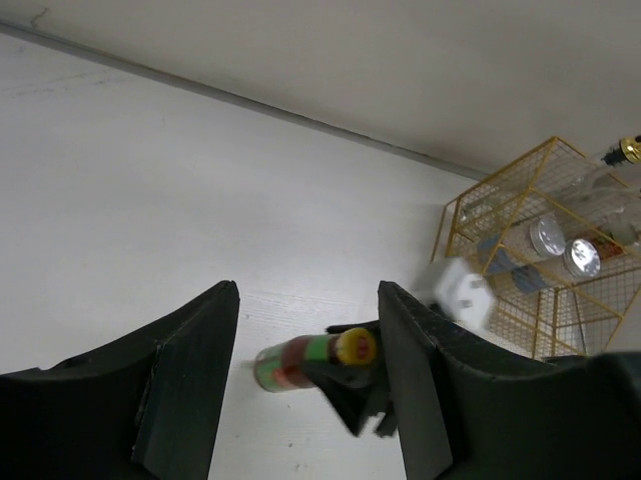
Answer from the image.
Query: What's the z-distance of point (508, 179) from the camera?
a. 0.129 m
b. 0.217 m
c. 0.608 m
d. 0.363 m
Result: c
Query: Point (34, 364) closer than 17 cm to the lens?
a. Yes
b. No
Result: b
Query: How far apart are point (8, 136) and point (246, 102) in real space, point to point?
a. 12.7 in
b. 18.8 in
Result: a
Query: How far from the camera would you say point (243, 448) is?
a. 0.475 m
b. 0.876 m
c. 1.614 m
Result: a
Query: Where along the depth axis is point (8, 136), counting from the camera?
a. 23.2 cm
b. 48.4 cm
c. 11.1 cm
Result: b
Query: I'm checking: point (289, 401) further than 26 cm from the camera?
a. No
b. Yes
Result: b
